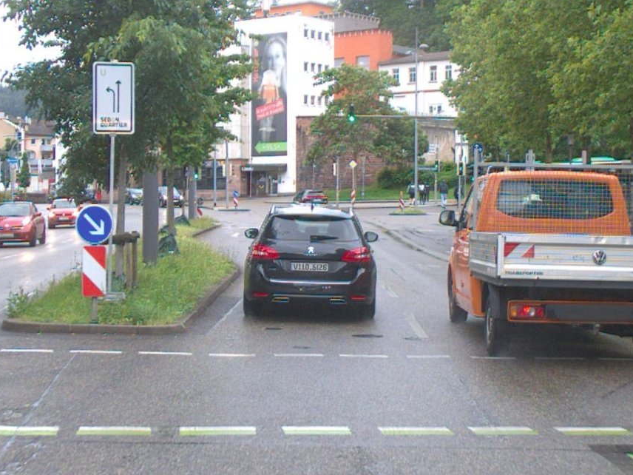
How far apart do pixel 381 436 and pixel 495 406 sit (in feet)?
5.41

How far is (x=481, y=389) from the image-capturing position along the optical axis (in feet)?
33.3

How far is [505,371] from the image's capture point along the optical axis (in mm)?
11208

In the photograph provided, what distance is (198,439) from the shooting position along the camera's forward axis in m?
7.84

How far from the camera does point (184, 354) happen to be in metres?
12.0

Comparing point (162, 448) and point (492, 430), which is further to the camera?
point (492, 430)

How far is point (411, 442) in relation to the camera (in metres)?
8.02

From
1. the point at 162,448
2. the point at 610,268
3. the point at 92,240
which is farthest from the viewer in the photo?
the point at 92,240

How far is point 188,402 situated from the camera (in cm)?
931

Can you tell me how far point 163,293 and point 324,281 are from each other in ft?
7.61

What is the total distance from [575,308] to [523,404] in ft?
6.51

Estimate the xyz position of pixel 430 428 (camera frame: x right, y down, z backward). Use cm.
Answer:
(81, 129, -853)

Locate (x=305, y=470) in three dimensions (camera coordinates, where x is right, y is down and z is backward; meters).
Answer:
(-0.07, 1.31, -7.09)

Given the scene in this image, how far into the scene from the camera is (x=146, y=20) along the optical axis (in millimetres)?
14194

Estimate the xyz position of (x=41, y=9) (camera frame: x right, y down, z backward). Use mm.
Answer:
(-3633, -2871, -15725)

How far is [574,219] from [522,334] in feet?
6.67

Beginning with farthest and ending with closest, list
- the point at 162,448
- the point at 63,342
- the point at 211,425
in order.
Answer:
the point at 63,342 > the point at 211,425 > the point at 162,448

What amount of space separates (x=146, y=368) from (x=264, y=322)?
456 cm

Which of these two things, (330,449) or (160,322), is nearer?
(330,449)

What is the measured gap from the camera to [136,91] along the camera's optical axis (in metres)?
14.6

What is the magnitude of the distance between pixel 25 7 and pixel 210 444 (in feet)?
28.7

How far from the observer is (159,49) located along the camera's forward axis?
15.1 meters

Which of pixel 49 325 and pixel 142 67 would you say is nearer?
pixel 49 325
